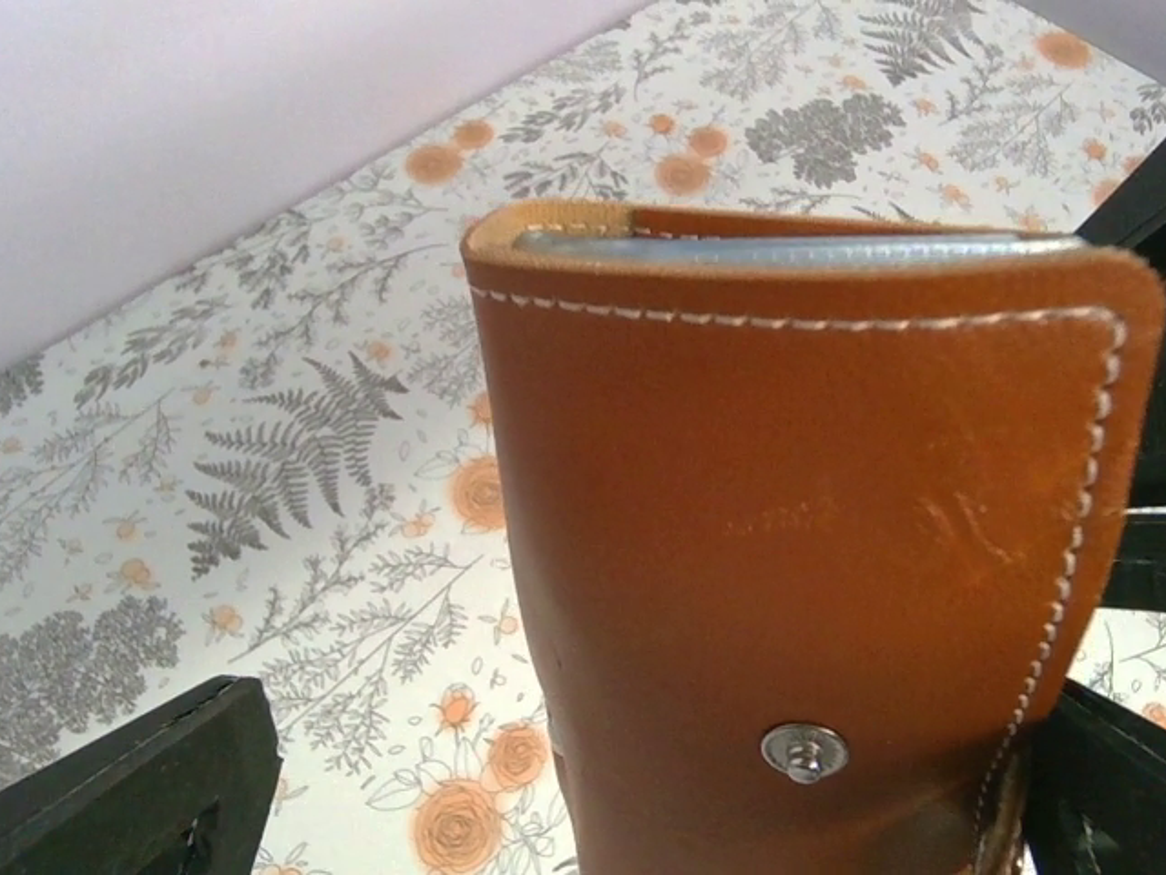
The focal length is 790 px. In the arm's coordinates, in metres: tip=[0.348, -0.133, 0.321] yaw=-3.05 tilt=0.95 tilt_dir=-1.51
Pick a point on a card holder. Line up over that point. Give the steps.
Card holder: pixel (815, 451)
Going straight down, the gripper lands at: (643, 720)
Gap right in the picture ≈ 0.013 m
Gap up in the picture ≈ 0.014 m
Picture right, in the arm's axes = (cos(yaw), sin(yaw)) = (cos(-3.05), sin(-3.05)) = (-0.996, -0.091)
Picture up, in the arm's axes = (-sin(yaw), cos(yaw)) = (0.091, -0.996)
Move = gap right × picture right + gap up × picture up = 0.013 × (-0.996, -0.091) + 0.014 × (0.091, -0.996) = (-0.012, -0.015) m
Target = tip + move = (0.348, -0.133) + (-0.012, -0.015) = (0.336, -0.148) m
Length of the move = √((-0.012)² + (-0.015)²) = 0.019 m
Lined up to begin with (within 0.02 m)? 0.019 < 0.02, so yes
